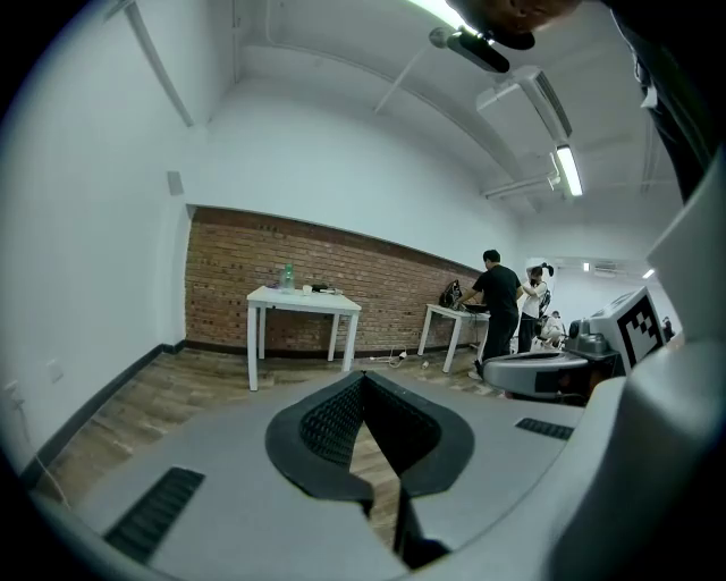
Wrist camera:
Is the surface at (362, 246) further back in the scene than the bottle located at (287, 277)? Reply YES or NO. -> YES
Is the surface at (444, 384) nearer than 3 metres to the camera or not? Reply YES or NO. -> YES
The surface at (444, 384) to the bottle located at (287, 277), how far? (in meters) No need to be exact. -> About 1.9 metres apart.
